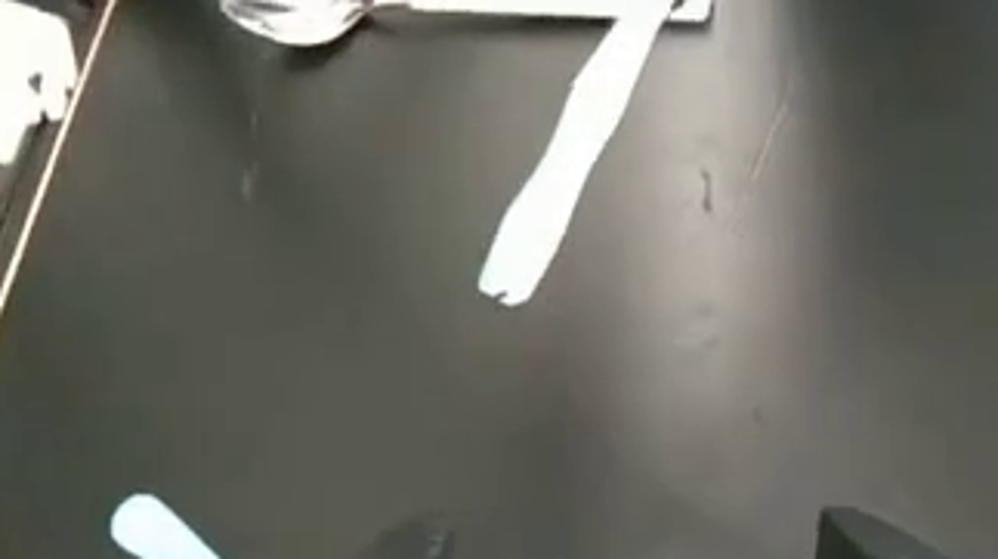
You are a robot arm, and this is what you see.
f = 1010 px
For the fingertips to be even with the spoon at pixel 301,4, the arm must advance 14 in.
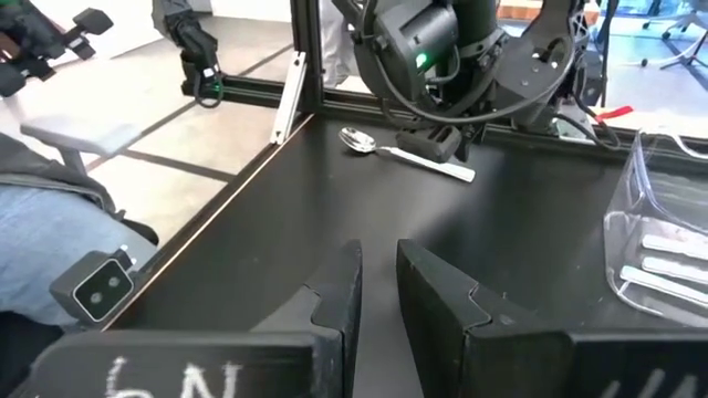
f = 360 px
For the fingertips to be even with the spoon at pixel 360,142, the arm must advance 17 in.
